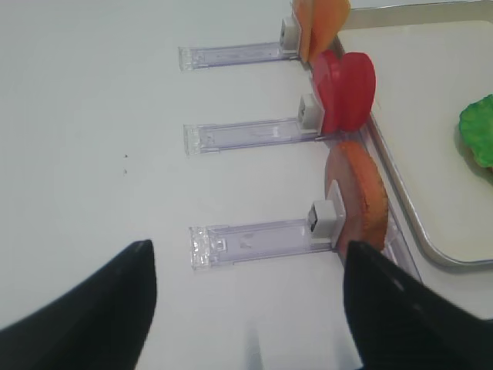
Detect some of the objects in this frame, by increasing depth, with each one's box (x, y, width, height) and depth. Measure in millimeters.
- brown toy bread slice: [325, 141, 63, 116]; 258 mm
- clear plastic rail: [190, 219, 142, 50]; 335 mm
- clear plastic rail: [184, 117, 146, 39]; 408 mm
- orange toy food slice: [308, 0, 42, 64]; 423 mm
- beige tray: [338, 1, 155, 266]; 474 mm
- clear plastic rail: [179, 42, 120, 29]; 486 mm

